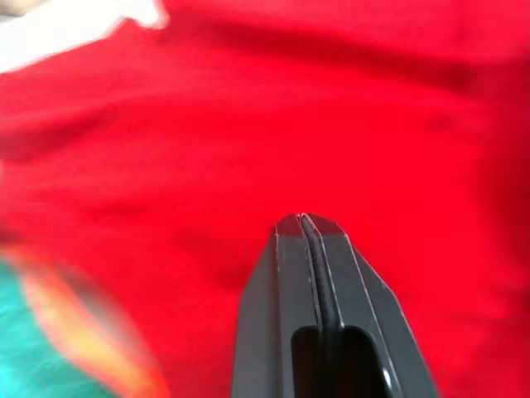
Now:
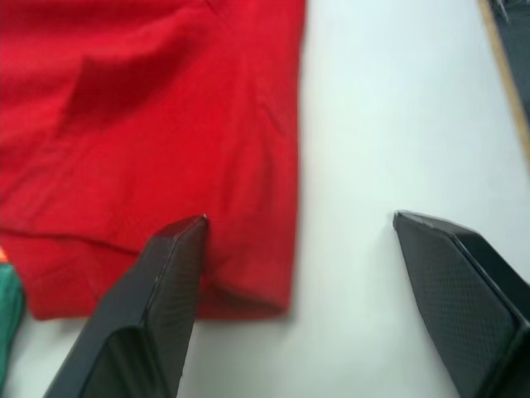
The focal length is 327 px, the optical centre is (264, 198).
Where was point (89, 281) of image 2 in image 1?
out of view
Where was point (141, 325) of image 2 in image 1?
on the gripper
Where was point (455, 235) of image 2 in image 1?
on the gripper
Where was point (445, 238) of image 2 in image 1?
on the gripper
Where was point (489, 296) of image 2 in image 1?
on the gripper
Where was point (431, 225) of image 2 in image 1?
on the gripper
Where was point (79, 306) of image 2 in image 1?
out of view
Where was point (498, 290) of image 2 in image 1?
on the gripper
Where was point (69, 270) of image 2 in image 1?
out of view
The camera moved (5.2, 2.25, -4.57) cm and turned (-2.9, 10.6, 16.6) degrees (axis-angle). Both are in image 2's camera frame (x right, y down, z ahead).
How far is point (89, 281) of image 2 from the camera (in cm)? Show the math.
In image 1: out of view, so can't triangulate
Depth ≈ 10.1 cm
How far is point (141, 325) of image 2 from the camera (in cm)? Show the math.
In image 1: it moves with the camera, so can't triangulate
Depth ≈ 5.6 cm
